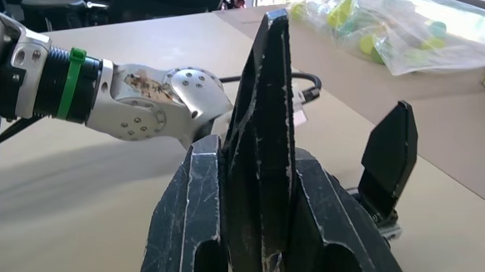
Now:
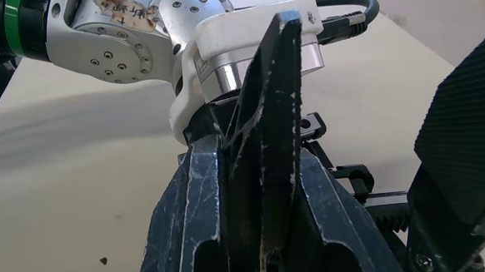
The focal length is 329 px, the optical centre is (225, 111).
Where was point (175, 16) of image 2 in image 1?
[186, 91]
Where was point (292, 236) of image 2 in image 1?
on the gripper
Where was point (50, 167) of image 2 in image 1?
[78, 212]
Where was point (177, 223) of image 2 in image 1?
on the gripper
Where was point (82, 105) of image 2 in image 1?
[85, 157]
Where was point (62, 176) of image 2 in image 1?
[93, 218]
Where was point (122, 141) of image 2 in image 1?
[134, 185]
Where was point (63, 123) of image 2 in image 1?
[74, 174]
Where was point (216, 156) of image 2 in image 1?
on the gripper
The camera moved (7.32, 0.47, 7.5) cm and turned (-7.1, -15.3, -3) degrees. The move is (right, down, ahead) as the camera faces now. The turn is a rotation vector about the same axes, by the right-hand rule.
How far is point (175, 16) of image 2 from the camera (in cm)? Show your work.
Match in image 1: (186, 91)
Lens distortion: small
Without the rotation = (186, 91) rotated by (7.1, 15.3, 3) degrees = (277, 49)
Shift in x = 277 - 175 = 102 px
Pixels from centre = 277 - 225 = 52 px
Depth = (focal length * move right - pixels from centre * move ahead) / shift = (329 * 7.32 - 52 * 7.5) / 102 = (2408.28 - 390) / 102 = 2018.28 / 102 = 19.8 cm
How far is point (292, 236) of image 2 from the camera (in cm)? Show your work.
Match in image 1: it moves with the camera, so can't triangulate
Estimated depth: about 6.8 cm
